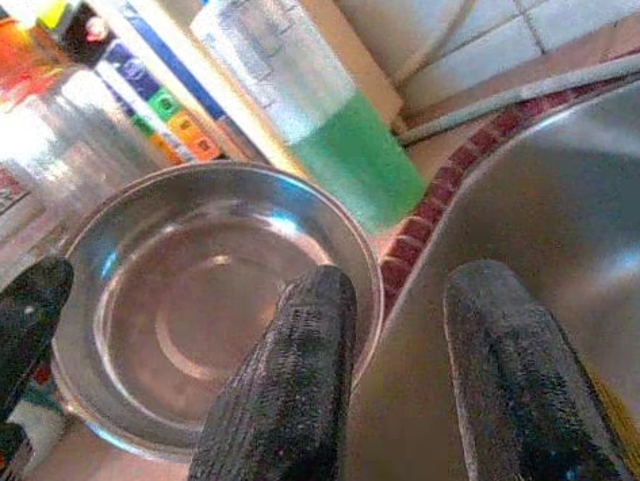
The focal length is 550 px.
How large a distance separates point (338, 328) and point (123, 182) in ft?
1.227

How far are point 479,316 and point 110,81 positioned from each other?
0.397 m

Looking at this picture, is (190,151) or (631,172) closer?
(631,172)

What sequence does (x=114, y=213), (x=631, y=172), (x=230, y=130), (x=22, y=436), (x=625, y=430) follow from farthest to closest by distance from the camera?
(x=230, y=130) → (x=631, y=172) → (x=114, y=213) → (x=22, y=436) → (x=625, y=430)

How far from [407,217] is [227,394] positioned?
0.945ft

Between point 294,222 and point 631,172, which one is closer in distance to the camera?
point 294,222

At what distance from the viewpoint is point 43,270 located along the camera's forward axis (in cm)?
24.5

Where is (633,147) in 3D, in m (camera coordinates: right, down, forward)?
(0.187, -0.056, 0.311)

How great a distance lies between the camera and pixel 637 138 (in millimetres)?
307

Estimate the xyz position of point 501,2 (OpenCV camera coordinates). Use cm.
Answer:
(13.2, -17.3, 38.9)

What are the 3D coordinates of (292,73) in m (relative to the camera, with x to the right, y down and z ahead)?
(-0.015, -0.094, 0.313)

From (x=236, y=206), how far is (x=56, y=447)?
1.076 feet

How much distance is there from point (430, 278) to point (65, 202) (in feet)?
0.935

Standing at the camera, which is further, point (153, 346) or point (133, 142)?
point (133, 142)

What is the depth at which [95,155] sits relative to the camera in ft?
1.335

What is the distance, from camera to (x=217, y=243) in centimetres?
26.7

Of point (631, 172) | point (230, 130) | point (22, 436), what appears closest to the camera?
point (22, 436)

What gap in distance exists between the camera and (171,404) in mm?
239

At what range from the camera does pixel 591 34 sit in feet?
1.190

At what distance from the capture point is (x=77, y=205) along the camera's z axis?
425mm

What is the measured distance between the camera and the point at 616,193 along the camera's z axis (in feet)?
1.089

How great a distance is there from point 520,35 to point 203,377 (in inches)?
12.96

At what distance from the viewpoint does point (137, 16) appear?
1.142 ft
